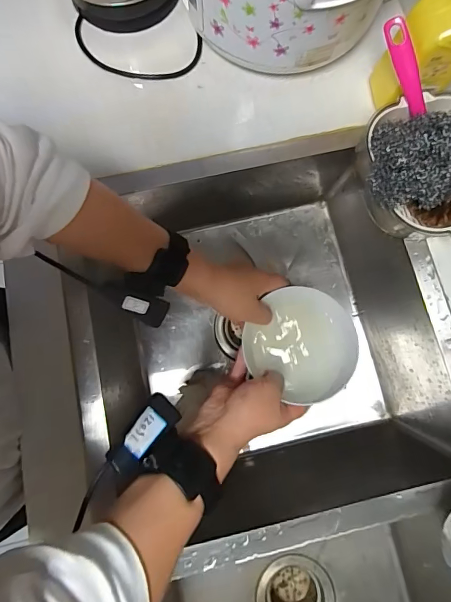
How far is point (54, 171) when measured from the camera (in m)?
0.282

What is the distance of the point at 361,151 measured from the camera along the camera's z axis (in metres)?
0.452

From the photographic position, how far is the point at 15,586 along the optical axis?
28.0 cm

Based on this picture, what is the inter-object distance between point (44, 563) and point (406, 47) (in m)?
0.544

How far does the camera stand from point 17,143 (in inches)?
10.53

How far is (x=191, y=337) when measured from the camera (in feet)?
2.086

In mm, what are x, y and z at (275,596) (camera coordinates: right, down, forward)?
(72, 422, 666)

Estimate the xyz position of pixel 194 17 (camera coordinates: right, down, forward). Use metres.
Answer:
(-0.037, -0.343, 0.406)

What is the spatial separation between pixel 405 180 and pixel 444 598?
51.5 cm

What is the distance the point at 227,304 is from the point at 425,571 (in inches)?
16.92

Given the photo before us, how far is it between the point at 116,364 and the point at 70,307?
0.209 m

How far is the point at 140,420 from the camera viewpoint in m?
0.370

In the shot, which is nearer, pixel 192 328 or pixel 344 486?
pixel 344 486

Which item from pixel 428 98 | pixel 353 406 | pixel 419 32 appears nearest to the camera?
pixel 419 32

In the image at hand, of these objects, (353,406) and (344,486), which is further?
(353,406)

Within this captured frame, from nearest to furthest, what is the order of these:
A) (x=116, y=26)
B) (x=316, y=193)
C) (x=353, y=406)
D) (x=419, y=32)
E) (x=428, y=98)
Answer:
(x=419, y=32)
(x=428, y=98)
(x=116, y=26)
(x=316, y=193)
(x=353, y=406)

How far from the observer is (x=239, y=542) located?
0.440 meters

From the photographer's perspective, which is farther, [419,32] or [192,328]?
[192,328]

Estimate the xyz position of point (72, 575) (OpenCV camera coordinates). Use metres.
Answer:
(-0.102, 0.173, 0.289)

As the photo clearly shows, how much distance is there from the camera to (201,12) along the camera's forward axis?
389 mm

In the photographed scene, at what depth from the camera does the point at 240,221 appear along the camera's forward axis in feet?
2.079

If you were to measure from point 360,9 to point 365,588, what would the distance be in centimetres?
74.7

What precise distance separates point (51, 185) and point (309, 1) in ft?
0.968
